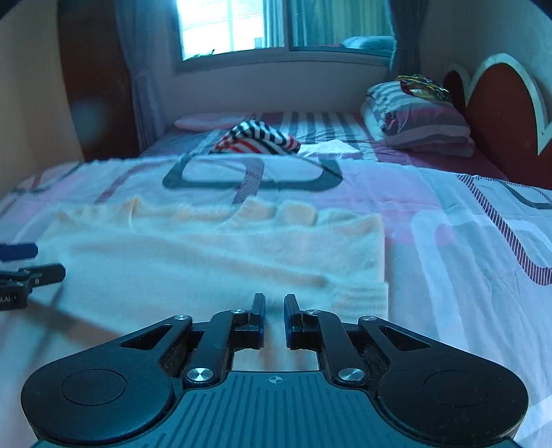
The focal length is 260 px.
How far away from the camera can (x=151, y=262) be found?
21.6 cm

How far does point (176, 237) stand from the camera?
23.9 centimetres

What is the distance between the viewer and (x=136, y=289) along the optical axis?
190 millimetres

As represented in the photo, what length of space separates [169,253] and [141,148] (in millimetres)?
1988

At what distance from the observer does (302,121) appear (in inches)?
56.81

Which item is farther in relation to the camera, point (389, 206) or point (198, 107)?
point (198, 107)

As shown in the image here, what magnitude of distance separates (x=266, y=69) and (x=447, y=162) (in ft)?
4.248

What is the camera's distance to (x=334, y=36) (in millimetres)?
1793

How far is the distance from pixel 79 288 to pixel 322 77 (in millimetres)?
1810

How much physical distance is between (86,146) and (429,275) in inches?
111.45

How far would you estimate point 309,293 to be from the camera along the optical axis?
183 mm

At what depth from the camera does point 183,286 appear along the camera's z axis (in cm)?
19.3

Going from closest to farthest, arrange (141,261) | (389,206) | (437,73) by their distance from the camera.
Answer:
(141,261) < (389,206) < (437,73)

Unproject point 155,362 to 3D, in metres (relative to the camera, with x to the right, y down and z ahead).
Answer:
(-0.032, 0.033, 0.057)

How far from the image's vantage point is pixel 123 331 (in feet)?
0.522

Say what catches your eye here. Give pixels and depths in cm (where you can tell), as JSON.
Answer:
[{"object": "red scalloped headboard", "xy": [500, 114]}, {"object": "patterned bedsheet", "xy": [465, 248], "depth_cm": 20.8}, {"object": "window", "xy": [276, 27]}]

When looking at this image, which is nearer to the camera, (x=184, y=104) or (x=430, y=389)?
(x=430, y=389)

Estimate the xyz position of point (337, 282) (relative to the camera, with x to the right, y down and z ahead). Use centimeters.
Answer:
(4.7, 3.3, 18.8)
